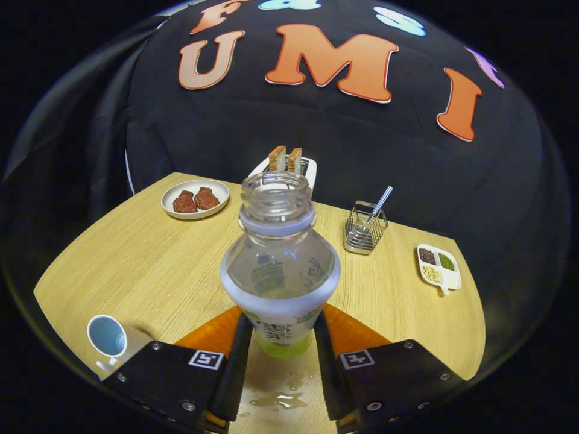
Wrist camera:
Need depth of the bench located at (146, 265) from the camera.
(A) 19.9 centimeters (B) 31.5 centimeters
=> B
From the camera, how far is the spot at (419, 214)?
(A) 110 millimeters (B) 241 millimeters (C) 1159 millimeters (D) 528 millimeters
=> D
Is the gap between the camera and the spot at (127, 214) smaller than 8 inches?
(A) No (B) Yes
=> A
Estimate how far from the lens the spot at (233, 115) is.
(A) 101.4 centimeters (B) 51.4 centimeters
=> B
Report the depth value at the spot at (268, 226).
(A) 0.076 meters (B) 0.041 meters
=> A
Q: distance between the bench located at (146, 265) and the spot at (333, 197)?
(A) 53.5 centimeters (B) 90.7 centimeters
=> A
